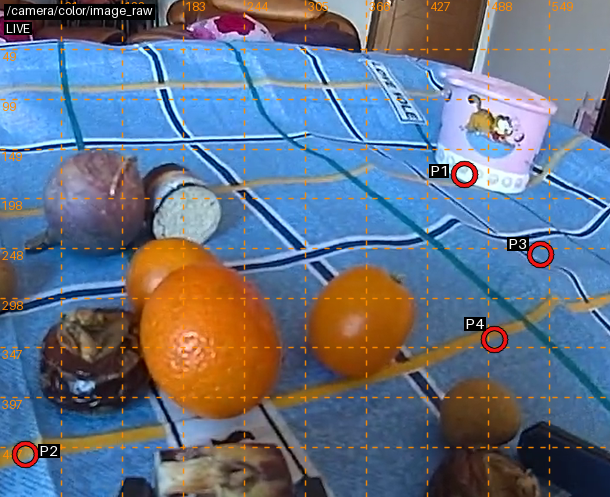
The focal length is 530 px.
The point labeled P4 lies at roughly 220 mm from the camera.
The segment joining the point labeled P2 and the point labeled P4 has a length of 189 mm.
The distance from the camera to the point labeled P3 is 326 mm.
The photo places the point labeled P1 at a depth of 426 mm.
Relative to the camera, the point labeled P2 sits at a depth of 124 mm.
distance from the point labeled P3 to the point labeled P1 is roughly 120 mm
